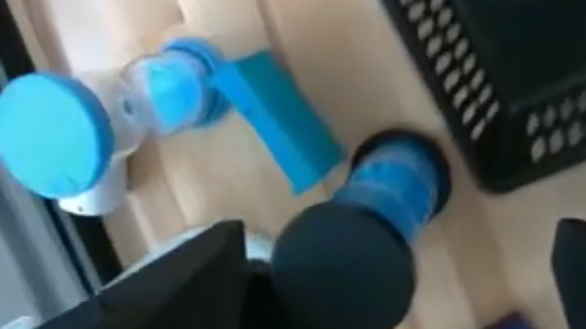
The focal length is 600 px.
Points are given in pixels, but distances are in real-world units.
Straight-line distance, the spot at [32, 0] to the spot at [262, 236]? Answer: roughly 0.169 meters
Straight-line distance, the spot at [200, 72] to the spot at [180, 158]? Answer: roughly 0.059 meters
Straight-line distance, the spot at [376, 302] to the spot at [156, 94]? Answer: roughly 0.133 meters
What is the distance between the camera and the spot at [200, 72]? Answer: roughly 0.267 meters
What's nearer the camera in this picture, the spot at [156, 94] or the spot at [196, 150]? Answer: the spot at [156, 94]
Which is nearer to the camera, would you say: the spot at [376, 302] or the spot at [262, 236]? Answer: the spot at [376, 302]
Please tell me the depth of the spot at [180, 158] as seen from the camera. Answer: roughly 0.309 meters
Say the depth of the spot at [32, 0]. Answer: roughly 0.312 meters
